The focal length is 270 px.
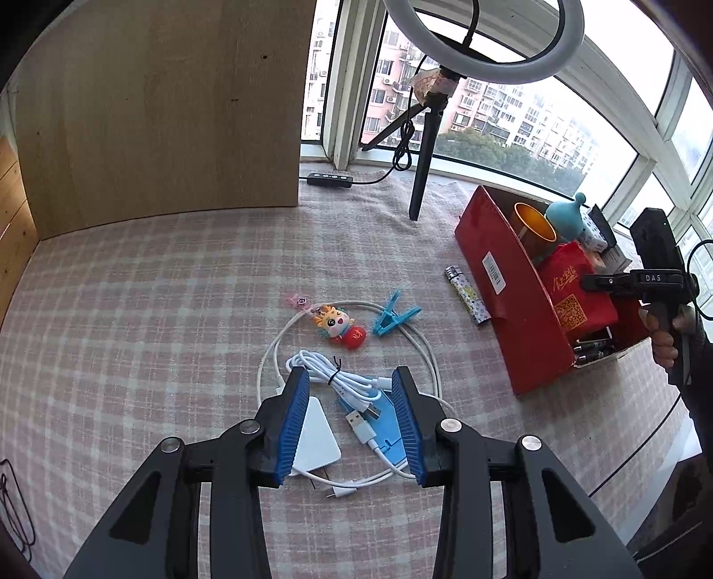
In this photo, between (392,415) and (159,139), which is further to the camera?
(159,139)

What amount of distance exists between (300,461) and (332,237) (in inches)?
9.96

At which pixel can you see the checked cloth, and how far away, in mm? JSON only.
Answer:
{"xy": [156, 312], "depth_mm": 238}

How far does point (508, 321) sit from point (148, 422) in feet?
1.233

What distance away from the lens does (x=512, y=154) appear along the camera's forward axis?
0.473m

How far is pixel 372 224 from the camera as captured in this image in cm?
35.9

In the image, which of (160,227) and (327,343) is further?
(160,227)

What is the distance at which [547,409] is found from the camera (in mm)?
241

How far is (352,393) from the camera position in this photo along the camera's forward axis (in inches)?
8.04

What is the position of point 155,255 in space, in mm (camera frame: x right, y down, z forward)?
(-248, -59, 277)

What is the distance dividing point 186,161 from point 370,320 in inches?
12.11

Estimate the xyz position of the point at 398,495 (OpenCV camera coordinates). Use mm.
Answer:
(38, 160, 184)

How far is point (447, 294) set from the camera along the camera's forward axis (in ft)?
1.017

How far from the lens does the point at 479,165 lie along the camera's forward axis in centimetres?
49.8

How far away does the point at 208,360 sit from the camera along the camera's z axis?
0.735 feet

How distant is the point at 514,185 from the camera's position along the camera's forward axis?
50.9 cm

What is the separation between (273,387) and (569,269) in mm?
344

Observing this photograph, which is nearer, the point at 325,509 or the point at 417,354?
the point at 325,509
